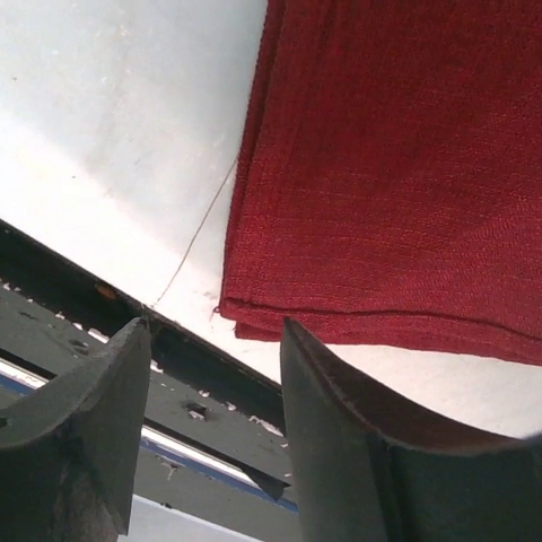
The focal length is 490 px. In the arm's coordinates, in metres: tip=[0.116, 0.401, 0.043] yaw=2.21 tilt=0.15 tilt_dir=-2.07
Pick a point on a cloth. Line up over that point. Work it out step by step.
Cloth: at (463, 217)
Going straight down, the gripper lands at: (220, 266)
Gap right in the picture ~ 0.075 m
Gap up in the picture ~ 0.024 m
Picture right, in the arm's axes = (cos(yaw), sin(yaw)) = (cos(2.21), sin(2.21)) = (-0.597, 0.803)
Picture up, in the arm's axes = (-sin(yaw), cos(yaw)) = (-0.803, -0.597)
Move = gap right * picture right + gap up * picture up = 0.075 * (-0.597, 0.803) + 0.024 * (-0.803, -0.597) = (-0.064, 0.046) m
Target = tip + move = (0.116, 0.401) + (-0.064, 0.046) = (0.052, 0.447) m
Distance to move = sqrt((-0.064)**2 + 0.046**2) = 0.079 m
Lined up already (within 0.02 m)? 0.079 >= 0.02, so no
